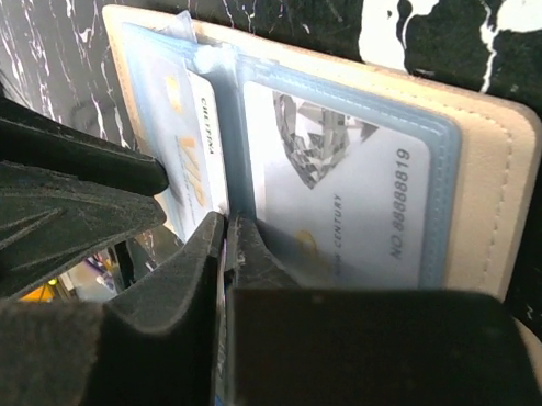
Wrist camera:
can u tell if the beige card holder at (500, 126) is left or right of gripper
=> Right
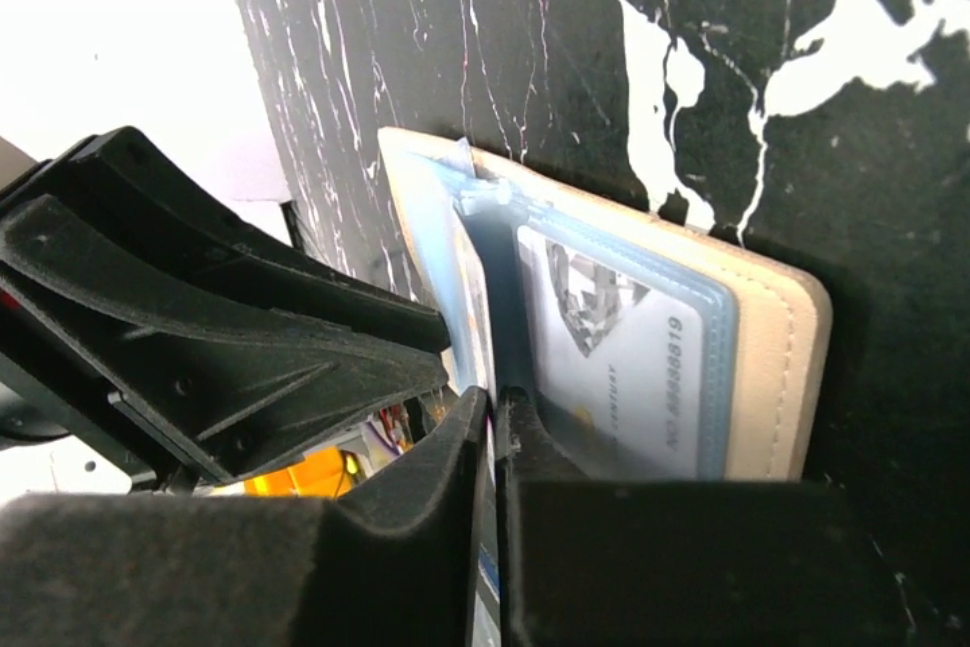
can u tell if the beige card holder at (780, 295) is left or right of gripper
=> Right
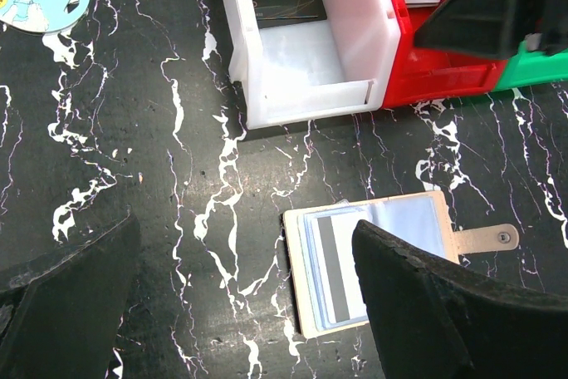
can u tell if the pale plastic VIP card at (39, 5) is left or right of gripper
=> Left
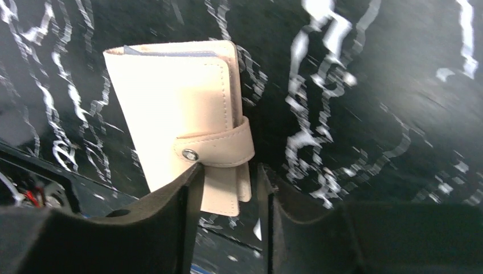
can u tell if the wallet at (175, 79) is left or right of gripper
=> Left
